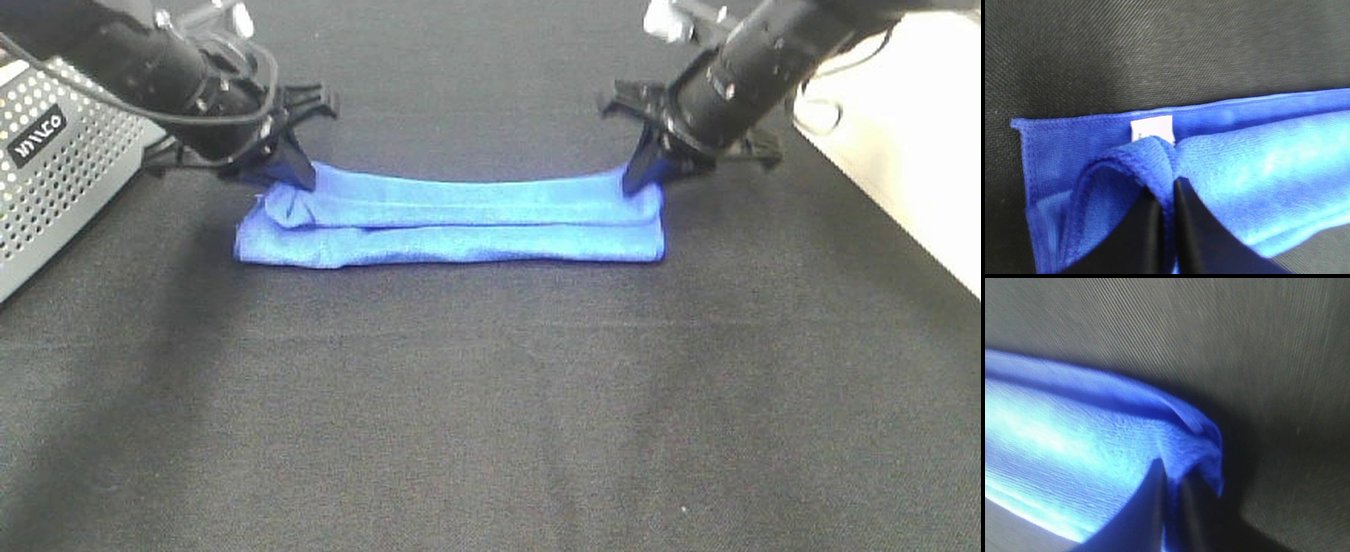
1. Of the two, the surface at column 1300, row 53 and the white tag at pixel column 1151, row 129, which one is farther back?
[a] the surface at column 1300, row 53 [b] the white tag at pixel column 1151, row 129
a
2. Distance from camera to the surface at column 993, row 113 minus distance to the surface at column 1231, row 258: what is it?
[a] 1.8 inches [b] 2.7 inches
b
3. How much is the distance from the surface at column 1300, row 53 to the white tag at pixel column 1151, row 129?
[a] 2.5 inches [b] 5.4 inches
b
4. Which is closer to where the photo was taken from, the surface at column 1330, row 206 or the surface at column 1028, row 137?
[a] the surface at column 1330, row 206 [b] the surface at column 1028, row 137
b
5. From the camera, how far is the surface at column 1084, row 40?
[a] 2.8 inches [b] 1.4 inches [c] 5.9 inches [d] 0.6 inches
c
6. Estimate the distance between the camera and the surface at column 1061, row 96.
[a] 5.7 inches [b] 3.2 inches
a
